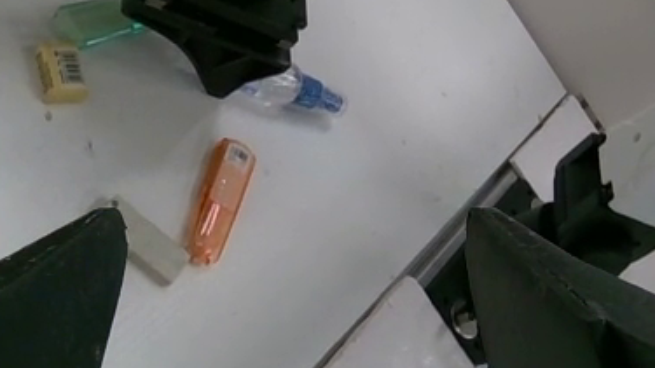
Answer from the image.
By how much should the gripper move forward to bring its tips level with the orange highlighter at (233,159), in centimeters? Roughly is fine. 18 centimeters
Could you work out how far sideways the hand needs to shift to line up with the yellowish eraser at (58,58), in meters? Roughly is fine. left: 0.14 meters
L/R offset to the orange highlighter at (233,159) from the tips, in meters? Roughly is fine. left: 0.05 meters
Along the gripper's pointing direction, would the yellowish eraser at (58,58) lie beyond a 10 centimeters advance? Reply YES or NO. YES
